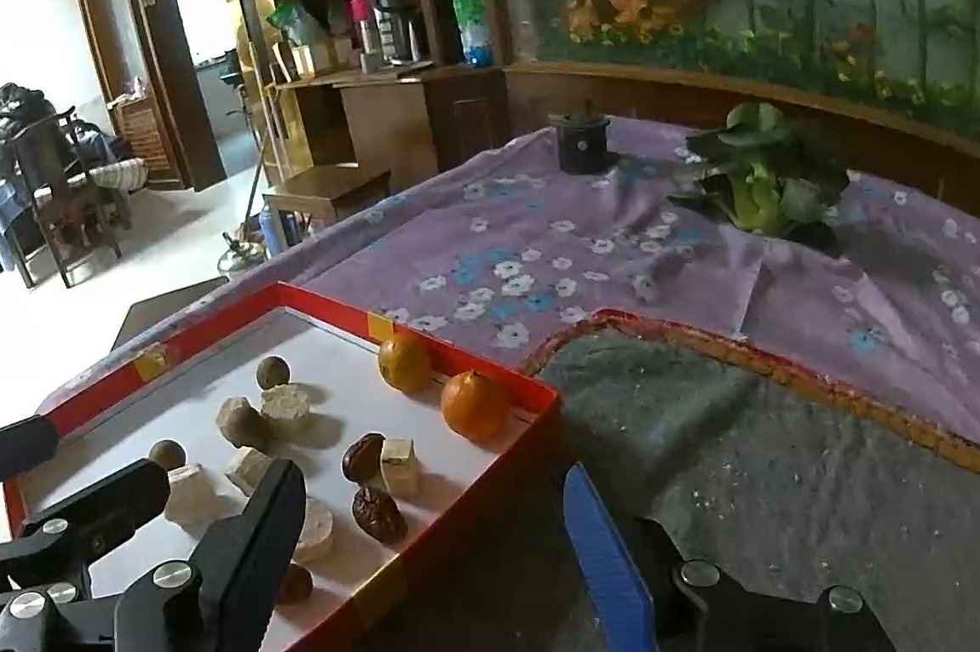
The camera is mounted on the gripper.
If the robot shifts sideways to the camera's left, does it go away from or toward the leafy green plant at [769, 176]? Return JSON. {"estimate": "away from"}
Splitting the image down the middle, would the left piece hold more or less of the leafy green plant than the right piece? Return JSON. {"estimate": "less"}
